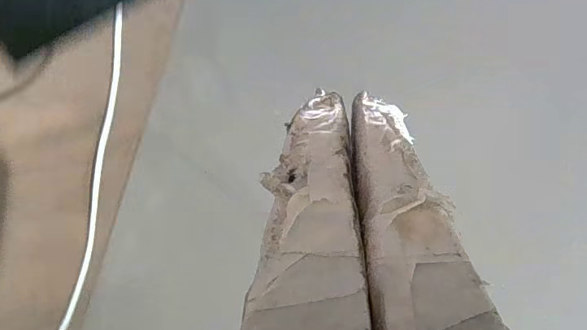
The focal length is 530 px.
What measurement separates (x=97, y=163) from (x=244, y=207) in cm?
19.8

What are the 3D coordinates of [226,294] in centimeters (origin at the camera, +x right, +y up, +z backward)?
(-7.3, -14.1, -57.4)

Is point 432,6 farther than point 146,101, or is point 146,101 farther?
point 146,101

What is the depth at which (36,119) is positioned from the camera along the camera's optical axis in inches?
21.12

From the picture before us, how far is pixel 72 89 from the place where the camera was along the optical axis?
1.805 ft

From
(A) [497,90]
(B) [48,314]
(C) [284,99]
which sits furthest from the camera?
(B) [48,314]

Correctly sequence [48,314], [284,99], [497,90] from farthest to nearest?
1. [48,314]
2. [284,99]
3. [497,90]

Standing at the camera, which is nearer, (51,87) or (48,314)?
(51,87)

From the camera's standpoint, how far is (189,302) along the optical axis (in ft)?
1.999

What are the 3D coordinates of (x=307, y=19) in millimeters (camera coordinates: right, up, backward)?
(13, 139, -495)

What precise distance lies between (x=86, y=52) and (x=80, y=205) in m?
0.193

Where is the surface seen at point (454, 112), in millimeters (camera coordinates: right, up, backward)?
(130, 42, -419)

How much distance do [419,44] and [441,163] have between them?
0.102 m

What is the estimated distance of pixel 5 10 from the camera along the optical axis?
326mm

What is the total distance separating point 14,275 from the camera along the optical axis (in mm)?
611

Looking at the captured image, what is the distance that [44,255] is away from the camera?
630mm

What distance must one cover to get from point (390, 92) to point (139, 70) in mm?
306

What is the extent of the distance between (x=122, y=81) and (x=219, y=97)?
11.8 centimetres

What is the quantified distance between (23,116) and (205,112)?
7.17 inches

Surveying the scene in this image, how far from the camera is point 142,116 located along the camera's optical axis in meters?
0.636

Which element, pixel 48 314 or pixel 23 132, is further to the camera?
pixel 48 314

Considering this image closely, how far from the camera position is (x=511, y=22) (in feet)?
1.271

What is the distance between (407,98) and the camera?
44.0 cm
